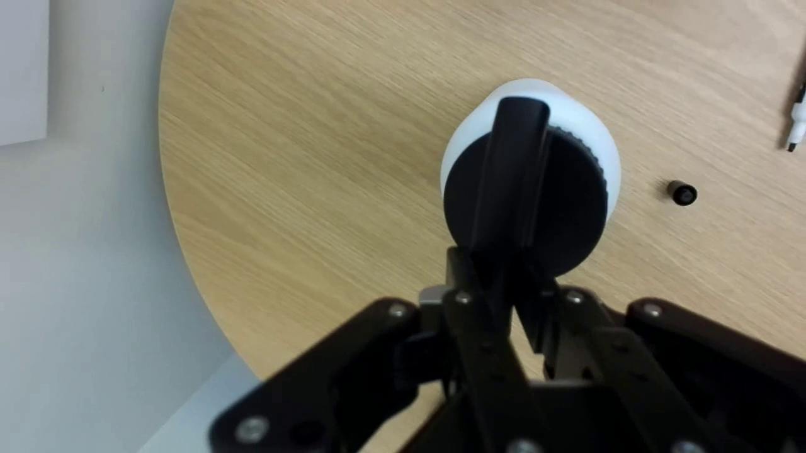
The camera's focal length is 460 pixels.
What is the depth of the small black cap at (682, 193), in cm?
37.1
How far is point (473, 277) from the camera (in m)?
0.141
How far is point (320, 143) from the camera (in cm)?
45.9
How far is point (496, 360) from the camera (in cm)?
9.4
